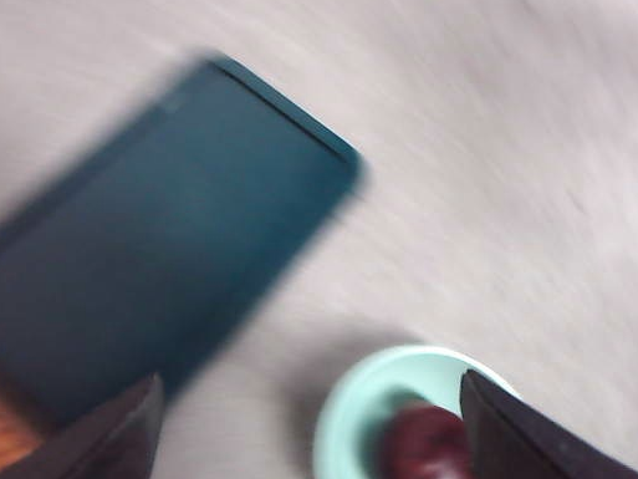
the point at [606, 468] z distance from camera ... 0.08 metres.
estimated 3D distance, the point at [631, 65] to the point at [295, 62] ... 0.29 metres.
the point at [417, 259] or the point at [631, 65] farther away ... The point at [631, 65].
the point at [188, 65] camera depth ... 0.43 metres.
